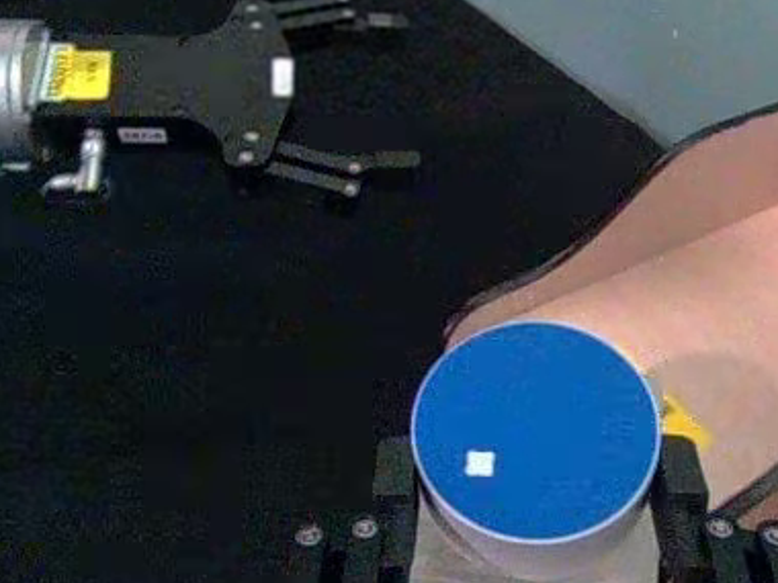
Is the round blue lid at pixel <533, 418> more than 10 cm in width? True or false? False.
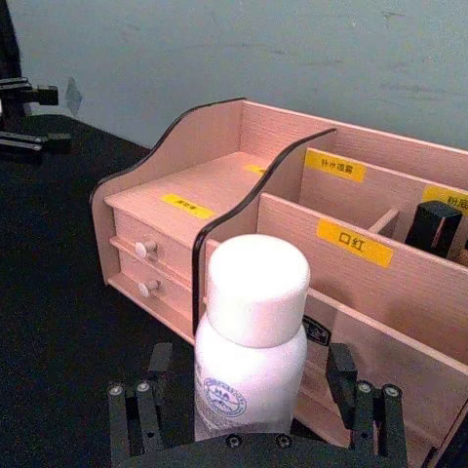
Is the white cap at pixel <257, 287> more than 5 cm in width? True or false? False.
